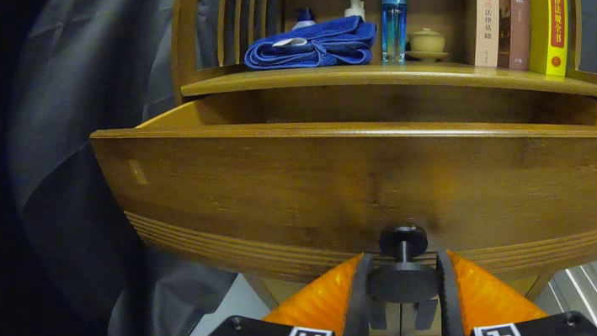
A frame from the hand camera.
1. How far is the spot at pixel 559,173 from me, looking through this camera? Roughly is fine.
I'd estimate 0.10 m.
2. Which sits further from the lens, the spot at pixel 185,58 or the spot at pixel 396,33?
Looks like the spot at pixel 396,33.
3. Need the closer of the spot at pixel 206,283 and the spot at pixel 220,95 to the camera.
The spot at pixel 220,95.
